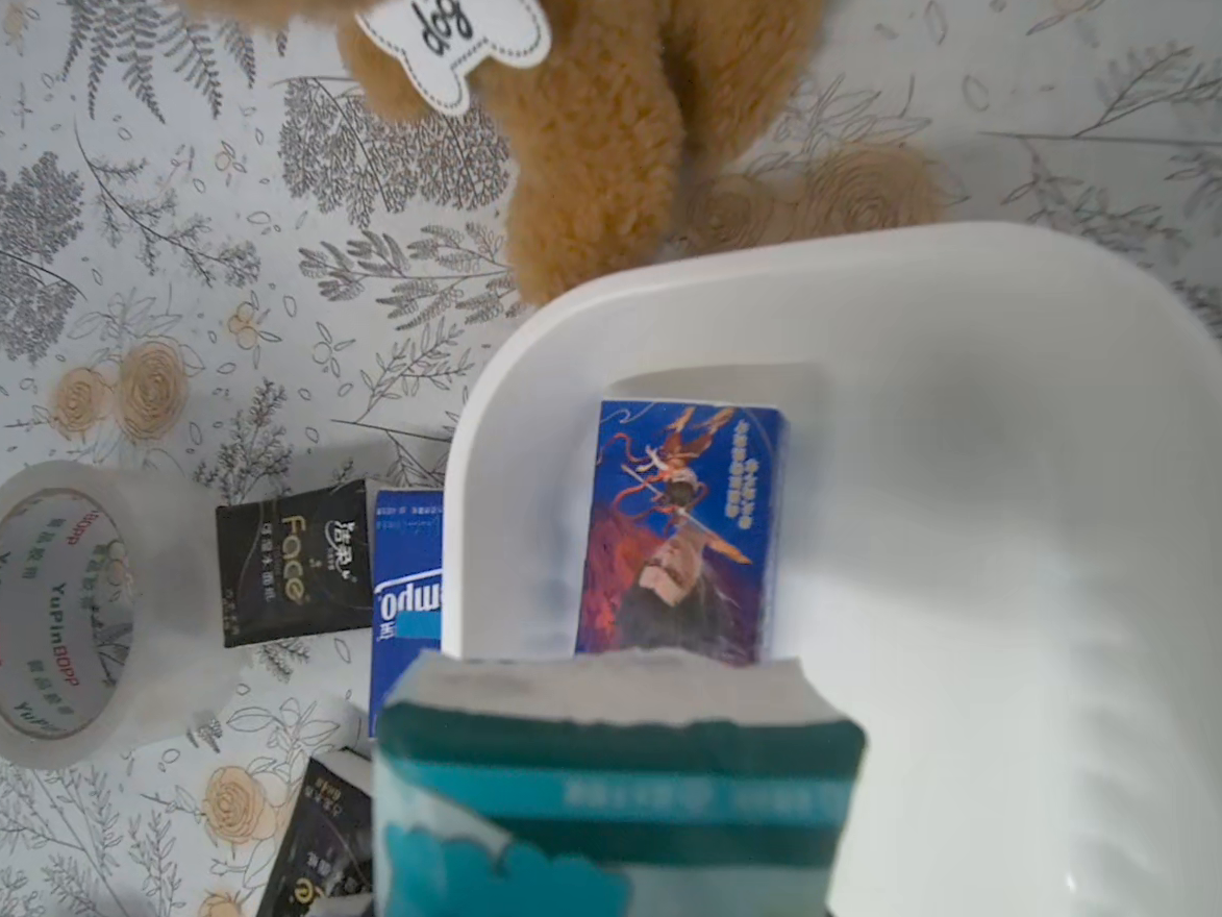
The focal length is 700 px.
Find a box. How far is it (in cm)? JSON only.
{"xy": [682, 499], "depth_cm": 18.6}
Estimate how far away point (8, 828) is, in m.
0.300
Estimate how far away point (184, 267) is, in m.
0.291
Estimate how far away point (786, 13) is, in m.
0.191
